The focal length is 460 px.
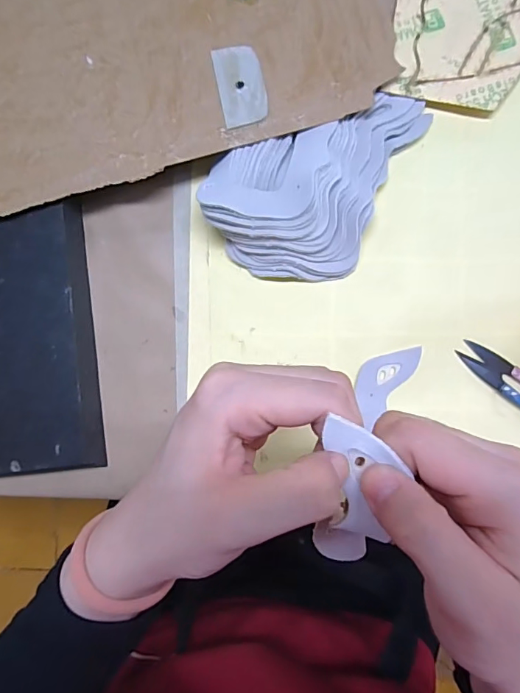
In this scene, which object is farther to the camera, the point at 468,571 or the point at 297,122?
the point at 297,122

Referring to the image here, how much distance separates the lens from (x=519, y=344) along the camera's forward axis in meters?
0.296

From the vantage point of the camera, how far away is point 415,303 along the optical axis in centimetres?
30.1

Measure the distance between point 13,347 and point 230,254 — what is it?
15.2 centimetres

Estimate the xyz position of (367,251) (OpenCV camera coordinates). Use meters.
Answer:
(0.071, -0.062, 0.304)

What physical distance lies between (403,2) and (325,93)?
0.283ft

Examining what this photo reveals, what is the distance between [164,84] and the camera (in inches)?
11.61

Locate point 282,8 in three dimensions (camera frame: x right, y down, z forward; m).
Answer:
(0.014, -0.217, 0.296)

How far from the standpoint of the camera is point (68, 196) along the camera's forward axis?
29.2cm

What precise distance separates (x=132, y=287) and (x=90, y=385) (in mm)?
72

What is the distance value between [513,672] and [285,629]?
0.247 m

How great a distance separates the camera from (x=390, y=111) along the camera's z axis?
0.298 metres

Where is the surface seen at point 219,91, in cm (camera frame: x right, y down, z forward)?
(-2.5, -16.2, 29.3)

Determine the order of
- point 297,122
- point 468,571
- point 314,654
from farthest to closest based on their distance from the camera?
point 314,654
point 297,122
point 468,571

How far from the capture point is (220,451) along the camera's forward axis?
168 millimetres

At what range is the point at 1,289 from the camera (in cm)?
29.7

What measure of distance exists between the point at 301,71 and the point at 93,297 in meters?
0.200

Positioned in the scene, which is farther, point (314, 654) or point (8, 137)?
point (314, 654)

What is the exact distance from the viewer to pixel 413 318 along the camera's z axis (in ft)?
0.986

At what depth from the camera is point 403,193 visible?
30.3 cm

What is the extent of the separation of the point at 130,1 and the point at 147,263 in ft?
0.560

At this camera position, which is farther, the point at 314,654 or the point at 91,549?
the point at 314,654

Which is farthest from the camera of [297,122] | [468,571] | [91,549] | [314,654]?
[314,654]
